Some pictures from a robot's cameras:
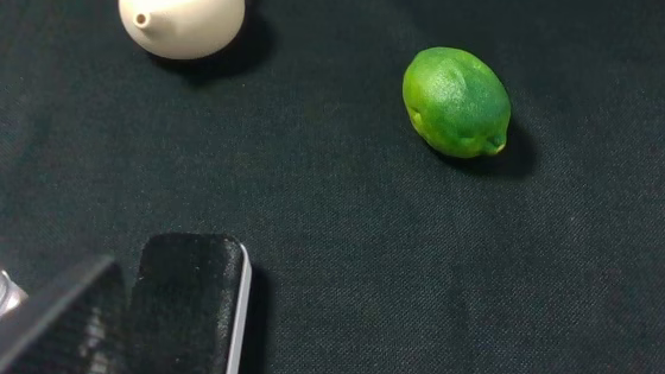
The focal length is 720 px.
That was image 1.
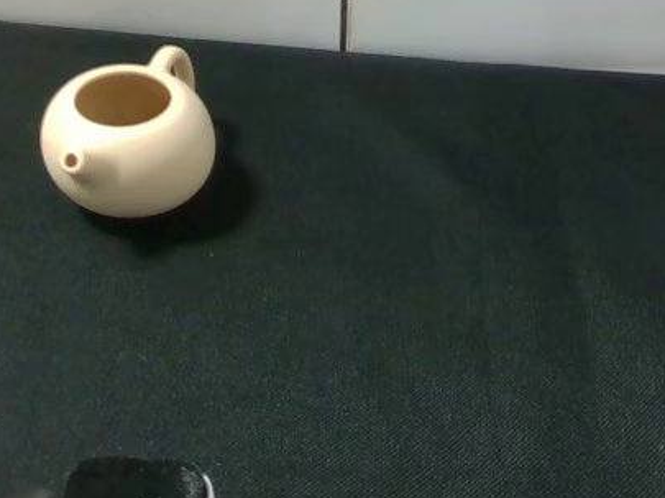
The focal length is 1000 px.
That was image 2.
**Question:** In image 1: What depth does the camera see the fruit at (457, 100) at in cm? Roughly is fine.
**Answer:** Roughly 45 centimetres.

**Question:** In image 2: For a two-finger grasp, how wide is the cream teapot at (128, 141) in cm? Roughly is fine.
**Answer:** It's about 8 centimetres across.

